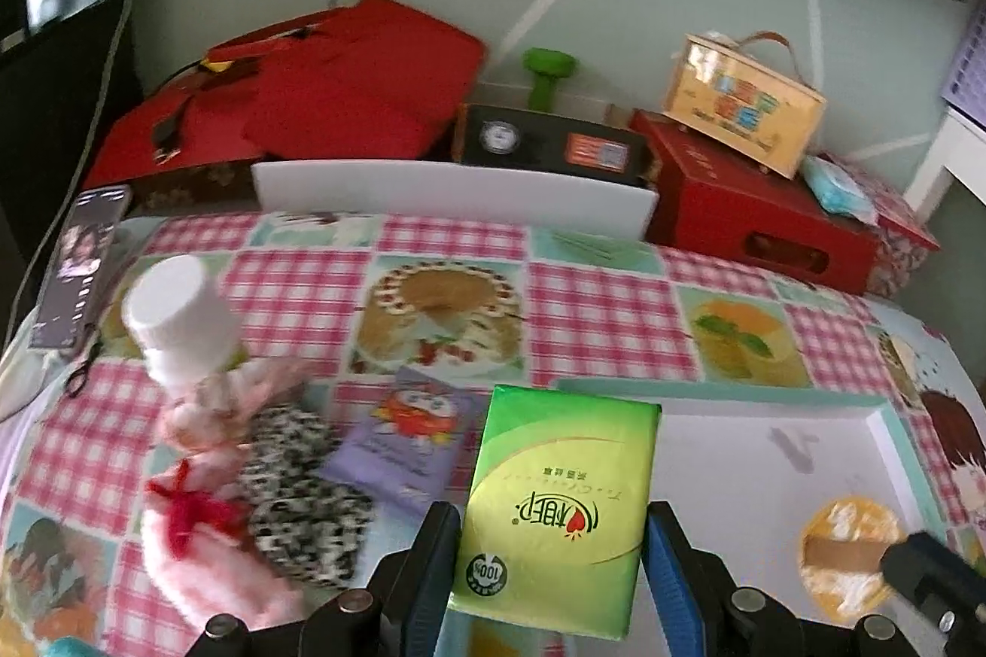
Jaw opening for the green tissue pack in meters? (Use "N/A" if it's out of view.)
0.045 m
